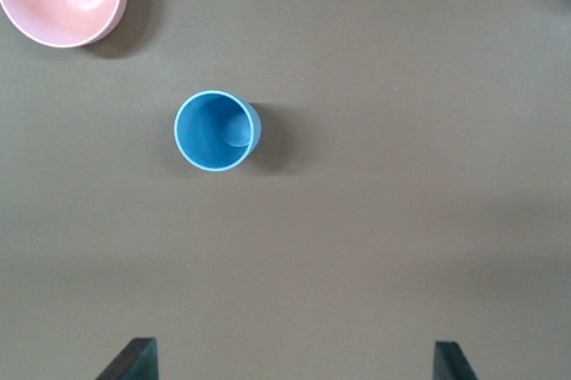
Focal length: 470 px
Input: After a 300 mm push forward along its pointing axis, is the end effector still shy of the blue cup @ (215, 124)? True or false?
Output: True.
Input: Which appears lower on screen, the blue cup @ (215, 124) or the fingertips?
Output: The fingertips.
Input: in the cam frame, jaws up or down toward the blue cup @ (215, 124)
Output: Up.
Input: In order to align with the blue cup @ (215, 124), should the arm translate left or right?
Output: Left.
